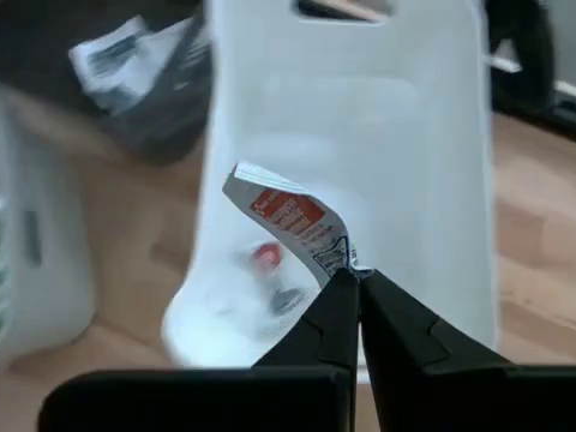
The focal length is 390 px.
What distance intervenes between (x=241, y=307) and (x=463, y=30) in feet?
0.703

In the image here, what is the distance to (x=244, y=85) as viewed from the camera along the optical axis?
10.08 inches

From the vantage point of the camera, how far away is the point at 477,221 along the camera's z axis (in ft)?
0.778

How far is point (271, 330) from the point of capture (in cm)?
22.9

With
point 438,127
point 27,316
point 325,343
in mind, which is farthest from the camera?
point 438,127

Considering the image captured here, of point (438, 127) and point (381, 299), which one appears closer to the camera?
point (381, 299)

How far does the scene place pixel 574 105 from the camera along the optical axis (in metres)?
0.254

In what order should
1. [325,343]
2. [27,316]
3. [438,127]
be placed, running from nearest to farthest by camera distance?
[325,343] → [27,316] → [438,127]

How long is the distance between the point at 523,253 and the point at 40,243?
11.83 inches

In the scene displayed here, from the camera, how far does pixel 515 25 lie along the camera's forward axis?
0.258 m

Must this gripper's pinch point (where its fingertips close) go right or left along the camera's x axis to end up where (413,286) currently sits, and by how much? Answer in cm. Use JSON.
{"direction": "right", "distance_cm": 5.7}

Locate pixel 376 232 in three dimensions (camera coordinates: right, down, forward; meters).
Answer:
(0.056, 0.010, 0.243)

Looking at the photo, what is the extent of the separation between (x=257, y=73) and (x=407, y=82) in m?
0.102

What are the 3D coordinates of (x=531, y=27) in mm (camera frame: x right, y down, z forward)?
(171, -133, 259)

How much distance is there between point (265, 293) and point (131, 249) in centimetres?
9.0

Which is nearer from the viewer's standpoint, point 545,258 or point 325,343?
point 325,343

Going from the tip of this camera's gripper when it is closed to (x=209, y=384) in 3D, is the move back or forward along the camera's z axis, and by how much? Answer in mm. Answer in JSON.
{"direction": "back", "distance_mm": 72}

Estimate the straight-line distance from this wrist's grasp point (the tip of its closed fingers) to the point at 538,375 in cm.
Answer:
7.5

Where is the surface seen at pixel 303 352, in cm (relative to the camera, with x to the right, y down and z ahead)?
(0.2, 2.2, 6.2)

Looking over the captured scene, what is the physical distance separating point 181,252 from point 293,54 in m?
0.148

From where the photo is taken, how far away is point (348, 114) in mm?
260

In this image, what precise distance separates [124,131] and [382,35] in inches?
7.10

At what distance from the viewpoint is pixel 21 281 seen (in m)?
0.237

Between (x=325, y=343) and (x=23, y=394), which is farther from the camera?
(x=23, y=394)

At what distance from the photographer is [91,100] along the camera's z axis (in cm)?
27.3

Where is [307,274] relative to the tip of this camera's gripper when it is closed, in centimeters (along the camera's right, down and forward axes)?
(-0.8, 1.6, 12.9)

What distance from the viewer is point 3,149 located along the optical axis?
0.194m
